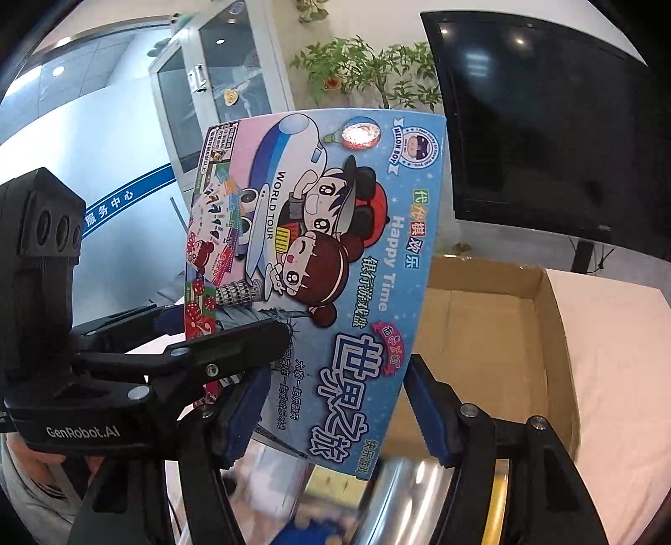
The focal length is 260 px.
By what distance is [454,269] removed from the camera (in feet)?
1.439

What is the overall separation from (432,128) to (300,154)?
0.058 metres

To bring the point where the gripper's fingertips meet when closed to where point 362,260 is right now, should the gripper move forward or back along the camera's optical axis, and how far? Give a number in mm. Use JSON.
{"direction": "back", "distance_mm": 28}

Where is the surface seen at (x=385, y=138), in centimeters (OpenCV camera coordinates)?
(2.0, -6.0, 9.2)

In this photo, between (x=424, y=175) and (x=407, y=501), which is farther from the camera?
(x=407, y=501)

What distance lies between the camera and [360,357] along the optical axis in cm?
10.6

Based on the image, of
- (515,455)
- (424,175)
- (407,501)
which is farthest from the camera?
(407,501)

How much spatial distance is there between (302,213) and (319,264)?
0.023m

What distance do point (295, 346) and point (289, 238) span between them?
0.048 metres

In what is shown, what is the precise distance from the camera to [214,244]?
12.3 centimetres

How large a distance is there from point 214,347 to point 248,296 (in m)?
0.037

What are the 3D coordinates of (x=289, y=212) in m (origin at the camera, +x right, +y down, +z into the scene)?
(-0.020, -0.032, 0.108)

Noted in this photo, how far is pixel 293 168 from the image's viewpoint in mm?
106

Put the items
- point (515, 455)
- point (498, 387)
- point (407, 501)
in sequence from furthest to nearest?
point (498, 387), point (407, 501), point (515, 455)

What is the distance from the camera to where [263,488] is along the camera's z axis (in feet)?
0.693

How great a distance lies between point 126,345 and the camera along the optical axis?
9.9cm

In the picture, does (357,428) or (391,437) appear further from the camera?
(391,437)

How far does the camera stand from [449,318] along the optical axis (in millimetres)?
384

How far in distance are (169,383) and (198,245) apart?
0.084 m

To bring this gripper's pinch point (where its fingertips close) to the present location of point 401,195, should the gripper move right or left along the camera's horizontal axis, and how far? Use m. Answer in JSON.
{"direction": "right", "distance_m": 0.024}

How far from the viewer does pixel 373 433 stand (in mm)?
108

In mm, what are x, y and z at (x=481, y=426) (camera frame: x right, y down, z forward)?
(43, 42, 61)

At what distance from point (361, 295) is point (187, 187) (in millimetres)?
1532

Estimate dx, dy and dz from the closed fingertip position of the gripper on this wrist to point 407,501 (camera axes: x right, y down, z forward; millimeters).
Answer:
(67, 172, 52)

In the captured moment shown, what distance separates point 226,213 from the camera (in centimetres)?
12.0

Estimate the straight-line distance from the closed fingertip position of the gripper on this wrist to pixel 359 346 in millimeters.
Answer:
28

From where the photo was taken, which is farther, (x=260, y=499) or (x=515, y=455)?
(x=260, y=499)
